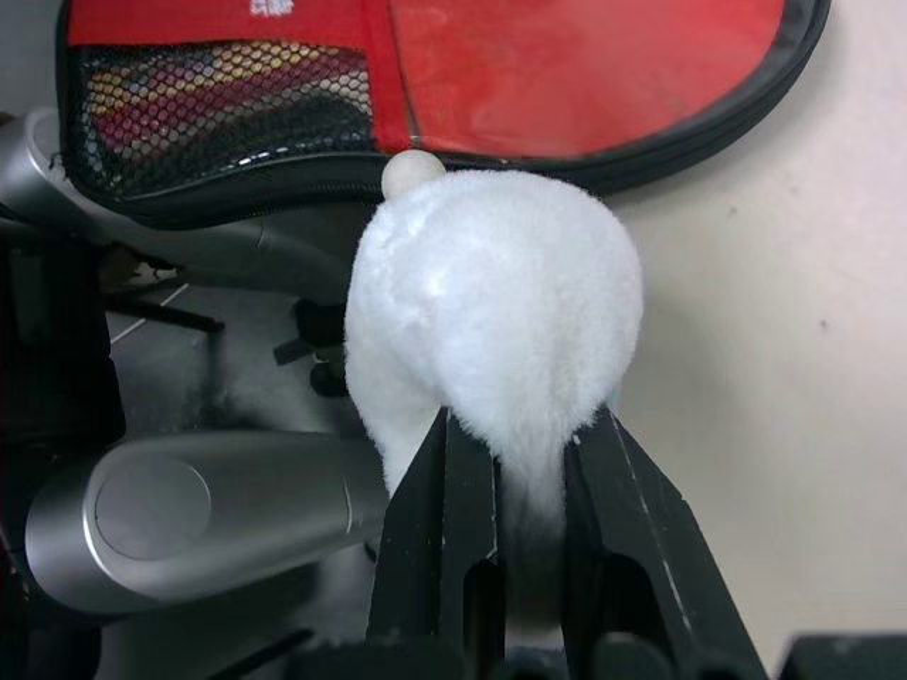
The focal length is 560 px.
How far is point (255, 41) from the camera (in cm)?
19.9
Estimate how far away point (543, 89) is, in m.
0.191
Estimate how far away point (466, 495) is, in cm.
6.6
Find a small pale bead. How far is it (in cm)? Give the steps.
Location: (413, 172)
Endpoints: (381, 183), (433, 157)
Size in the image = √((433 − 381)² + (183 − 157)²) = 58 px
Actual size ≈ 1.1 cm
Distance = focal length × actual size ÷ size in the image = 560 × 1.1 ÷ 58 = 10.6 cm
